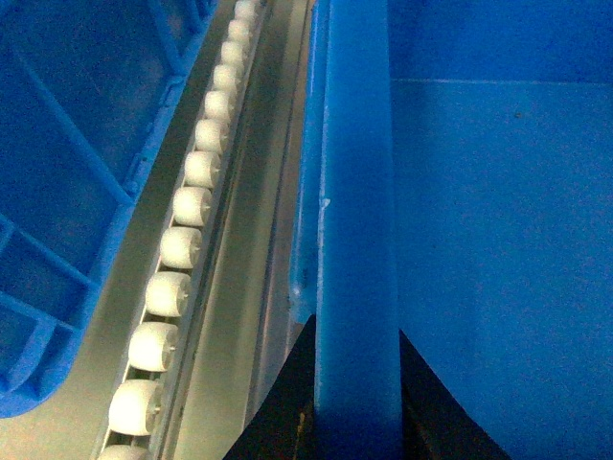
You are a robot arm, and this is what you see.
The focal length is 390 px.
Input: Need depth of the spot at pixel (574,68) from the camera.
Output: about 0.295m
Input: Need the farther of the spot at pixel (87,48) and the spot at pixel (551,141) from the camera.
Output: the spot at pixel (551,141)
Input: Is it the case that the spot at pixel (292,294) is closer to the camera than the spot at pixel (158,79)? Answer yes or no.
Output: yes
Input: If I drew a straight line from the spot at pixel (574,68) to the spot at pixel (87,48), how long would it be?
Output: about 0.342m
